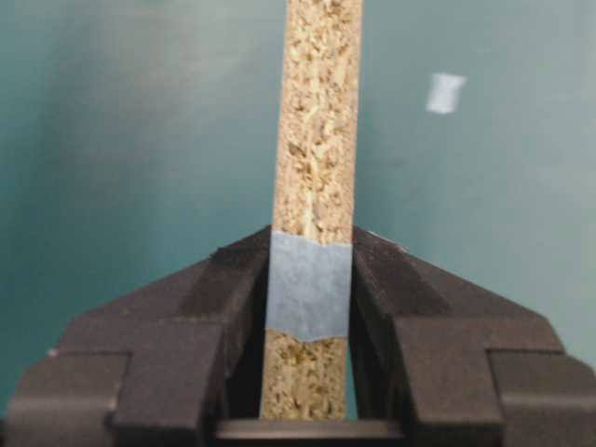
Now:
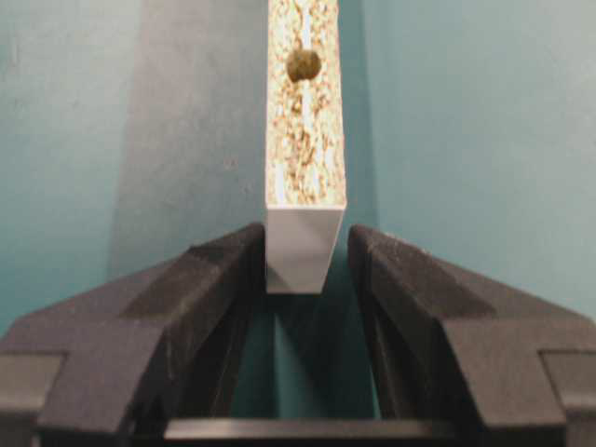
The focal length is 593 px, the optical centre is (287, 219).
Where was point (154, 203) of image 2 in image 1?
hidden
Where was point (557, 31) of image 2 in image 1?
out of view
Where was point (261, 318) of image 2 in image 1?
hidden
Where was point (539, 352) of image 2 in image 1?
on the gripper
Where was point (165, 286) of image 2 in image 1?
on the gripper
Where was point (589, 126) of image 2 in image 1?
out of view
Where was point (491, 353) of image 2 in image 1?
on the gripper
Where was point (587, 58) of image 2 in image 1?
out of view
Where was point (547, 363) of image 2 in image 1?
on the gripper
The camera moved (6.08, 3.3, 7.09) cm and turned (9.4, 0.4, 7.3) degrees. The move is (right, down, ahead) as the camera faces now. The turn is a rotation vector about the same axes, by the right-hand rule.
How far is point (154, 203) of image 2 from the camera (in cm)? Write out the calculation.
Match in image 1: hidden, so can't triangulate
Depth ≈ 17.2 cm
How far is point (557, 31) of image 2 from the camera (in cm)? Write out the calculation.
Match in image 1: out of view, so can't triangulate
Depth ≈ 20.7 cm
